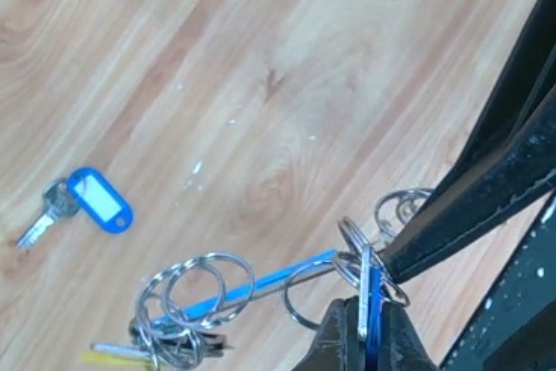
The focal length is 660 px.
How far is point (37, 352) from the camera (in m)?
0.418
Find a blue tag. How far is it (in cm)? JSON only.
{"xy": [93, 191], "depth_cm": 41.7}
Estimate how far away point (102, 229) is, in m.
0.423
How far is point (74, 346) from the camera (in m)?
0.421
